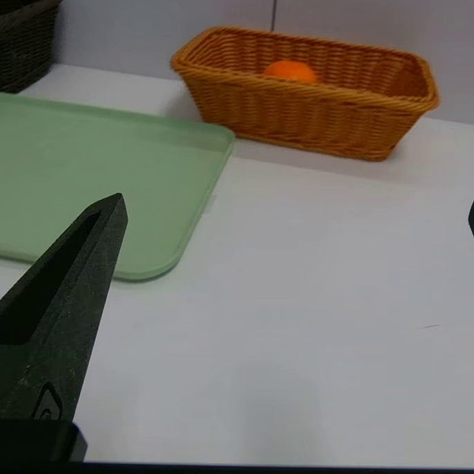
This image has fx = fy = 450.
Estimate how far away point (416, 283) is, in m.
0.361
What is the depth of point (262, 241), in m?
0.387
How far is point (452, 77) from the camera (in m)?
0.600
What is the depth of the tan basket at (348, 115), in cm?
46.3
